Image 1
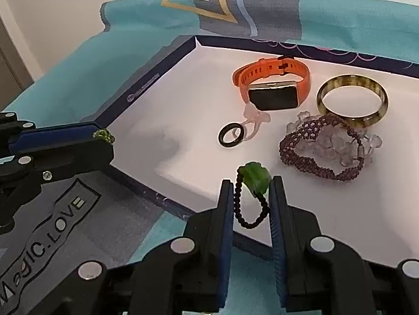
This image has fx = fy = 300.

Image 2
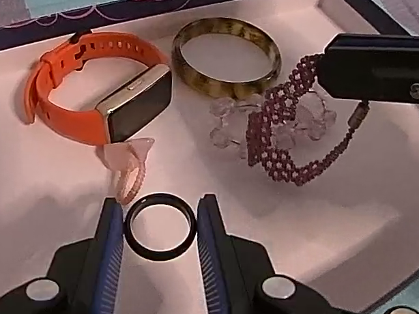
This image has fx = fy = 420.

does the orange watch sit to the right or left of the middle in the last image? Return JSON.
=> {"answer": "left"}
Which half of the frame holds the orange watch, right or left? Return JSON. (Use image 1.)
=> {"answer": "right"}
